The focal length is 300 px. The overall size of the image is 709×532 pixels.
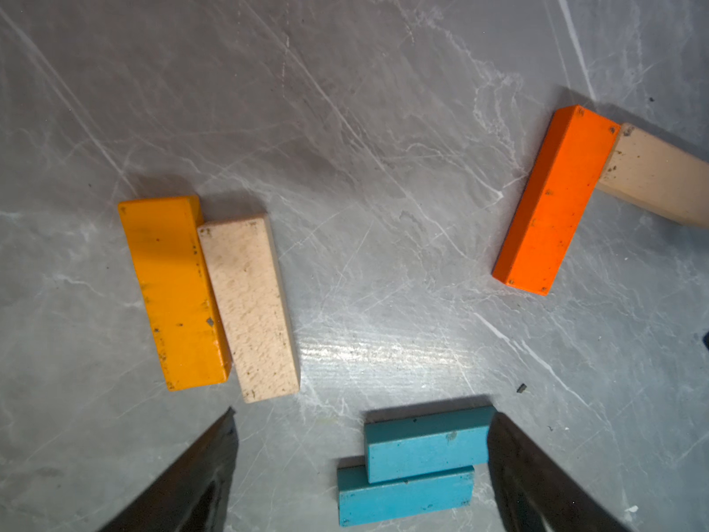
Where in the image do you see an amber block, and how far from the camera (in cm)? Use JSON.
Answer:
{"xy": [172, 294], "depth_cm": 13.9}

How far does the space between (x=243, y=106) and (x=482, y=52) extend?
0.378 ft

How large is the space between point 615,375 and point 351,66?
0.844ft

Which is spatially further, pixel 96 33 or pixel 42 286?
pixel 42 286

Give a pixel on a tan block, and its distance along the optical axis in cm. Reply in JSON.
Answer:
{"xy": [248, 308], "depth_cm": 14.6}

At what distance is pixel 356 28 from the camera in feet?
0.429

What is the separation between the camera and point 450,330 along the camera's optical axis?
0.590 ft

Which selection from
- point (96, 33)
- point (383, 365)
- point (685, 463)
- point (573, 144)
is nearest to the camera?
point (96, 33)

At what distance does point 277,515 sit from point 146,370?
0.413 ft

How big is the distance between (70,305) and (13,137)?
7.1 cm

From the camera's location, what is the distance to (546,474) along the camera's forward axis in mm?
69

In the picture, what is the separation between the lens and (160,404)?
16.9cm

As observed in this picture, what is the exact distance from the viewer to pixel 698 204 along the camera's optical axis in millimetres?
161

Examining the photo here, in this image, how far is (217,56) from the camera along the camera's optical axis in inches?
5.03

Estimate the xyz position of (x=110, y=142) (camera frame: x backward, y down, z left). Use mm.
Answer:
(-132, -50, 105)

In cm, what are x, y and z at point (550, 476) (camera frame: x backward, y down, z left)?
(-6.8, 4.6, -4.6)

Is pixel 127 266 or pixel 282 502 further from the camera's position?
pixel 282 502

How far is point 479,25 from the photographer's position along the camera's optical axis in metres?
0.136

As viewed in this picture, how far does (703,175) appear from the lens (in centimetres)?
15.6
